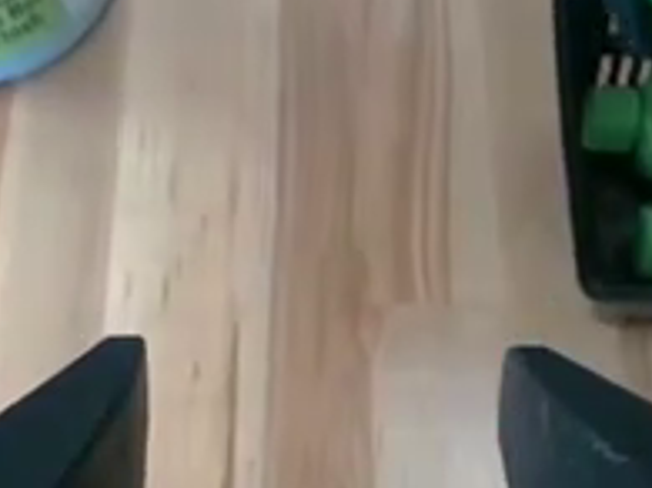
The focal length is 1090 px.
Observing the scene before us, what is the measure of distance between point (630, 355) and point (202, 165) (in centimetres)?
16.1

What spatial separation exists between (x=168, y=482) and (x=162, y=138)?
129 millimetres

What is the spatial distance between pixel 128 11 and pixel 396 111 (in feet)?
0.383

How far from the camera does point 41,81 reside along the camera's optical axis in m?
0.415

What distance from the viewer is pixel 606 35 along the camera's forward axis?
372 millimetres

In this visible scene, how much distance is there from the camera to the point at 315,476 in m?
0.345

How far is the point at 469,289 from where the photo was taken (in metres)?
0.370

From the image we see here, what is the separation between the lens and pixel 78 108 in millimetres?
409

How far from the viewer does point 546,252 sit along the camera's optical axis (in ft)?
1.226

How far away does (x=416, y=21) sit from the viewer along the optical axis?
16.48 inches

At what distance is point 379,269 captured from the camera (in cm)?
37.4

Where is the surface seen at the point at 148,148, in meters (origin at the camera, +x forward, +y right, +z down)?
(0.400, -0.067, -0.036)

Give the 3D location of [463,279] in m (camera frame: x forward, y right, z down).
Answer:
(0.371, 0.045, 0.012)

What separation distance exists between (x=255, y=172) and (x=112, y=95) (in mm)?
67

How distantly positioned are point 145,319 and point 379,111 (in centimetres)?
11.5

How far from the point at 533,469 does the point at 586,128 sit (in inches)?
11.16

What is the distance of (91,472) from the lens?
7.7 cm

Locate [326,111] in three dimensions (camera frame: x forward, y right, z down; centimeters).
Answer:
(40.2, -0.1, -4.9)

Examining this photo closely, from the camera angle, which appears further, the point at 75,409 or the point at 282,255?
the point at 282,255
